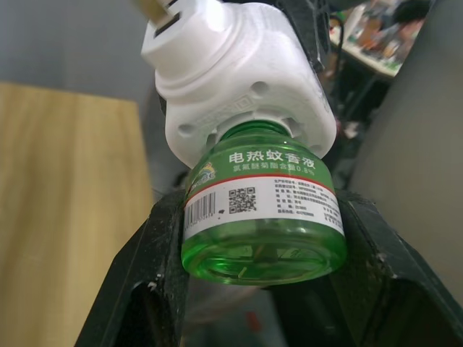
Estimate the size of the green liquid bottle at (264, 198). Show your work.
Physical span ≈ 4.7 cm
Opposite edges: (264, 121), (264, 285)
Span in pixels = 285 − 121 = 164 px
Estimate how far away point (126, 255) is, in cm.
6.3
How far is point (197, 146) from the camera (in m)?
0.096
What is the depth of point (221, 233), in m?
0.061
